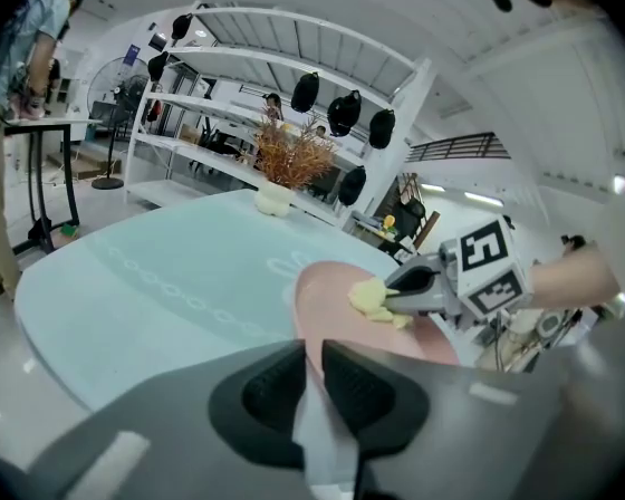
Q: Which is further into the scene, the cloth seen at <372, 299> or the point at <199, 185>? Tell me briefly.
A: The point at <199, 185> is the more distant one.
Q: Between the point at <169, 198> and the point at <390, 203>, how much farther out is the latter? Use m. Tell me briefly.
A: About 3.401 metres.
Q: which is deeper the point at <212, 142> or the point at <178, 145>
Tell me briefly.
A: The point at <212, 142>, by depth.
Q: Which of the point at <241, 237> and the point at <340, 196> is at the greater distance from the camera? Tell me briefly.
A: The point at <340, 196>, I'd say.
